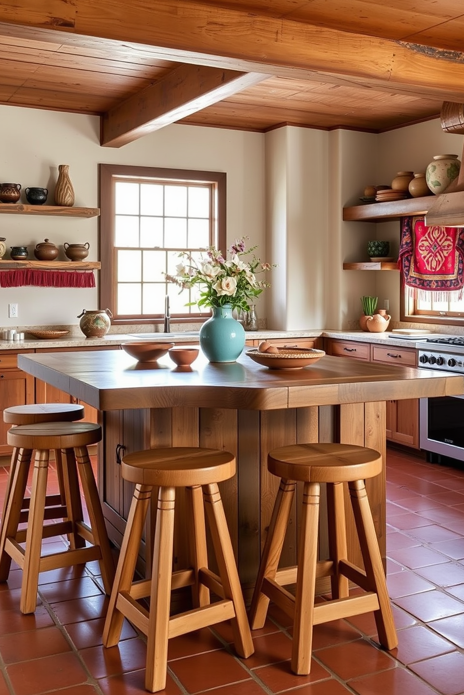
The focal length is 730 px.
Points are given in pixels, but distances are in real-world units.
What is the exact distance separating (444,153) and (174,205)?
2447mm

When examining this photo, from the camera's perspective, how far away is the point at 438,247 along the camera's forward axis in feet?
20.6

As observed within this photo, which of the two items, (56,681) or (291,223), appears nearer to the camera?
(56,681)

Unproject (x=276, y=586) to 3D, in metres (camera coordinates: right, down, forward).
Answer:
(0.17, 0.91, 2.78)

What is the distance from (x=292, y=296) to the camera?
6.89 meters

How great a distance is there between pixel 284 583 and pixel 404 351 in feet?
10.5

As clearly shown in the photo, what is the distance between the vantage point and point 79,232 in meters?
6.33

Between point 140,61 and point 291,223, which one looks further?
point 291,223

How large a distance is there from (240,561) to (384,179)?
4851 mm

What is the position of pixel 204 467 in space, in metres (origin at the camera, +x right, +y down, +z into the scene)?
(-0.10, 0.42, 2.56)

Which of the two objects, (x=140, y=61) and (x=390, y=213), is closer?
(x=140, y=61)

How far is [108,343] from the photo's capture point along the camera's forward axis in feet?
19.3

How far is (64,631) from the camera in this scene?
113 inches

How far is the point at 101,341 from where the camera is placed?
5872 mm

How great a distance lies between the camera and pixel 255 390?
8.67 feet

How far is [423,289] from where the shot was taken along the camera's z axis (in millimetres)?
6511

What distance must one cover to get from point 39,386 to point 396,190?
3.47 meters

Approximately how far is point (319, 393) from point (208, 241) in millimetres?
4442

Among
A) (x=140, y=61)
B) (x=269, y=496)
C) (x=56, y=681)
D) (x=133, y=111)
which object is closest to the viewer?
(x=56, y=681)

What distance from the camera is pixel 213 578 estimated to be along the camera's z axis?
2.83 metres

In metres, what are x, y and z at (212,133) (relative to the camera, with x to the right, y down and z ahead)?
(-0.18, -2.00, 6.80)

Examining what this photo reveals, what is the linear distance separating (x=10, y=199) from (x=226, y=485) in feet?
12.2

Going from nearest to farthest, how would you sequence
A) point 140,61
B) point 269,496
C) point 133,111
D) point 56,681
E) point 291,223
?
point 56,681 < point 269,496 < point 140,61 < point 133,111 < point 291,223
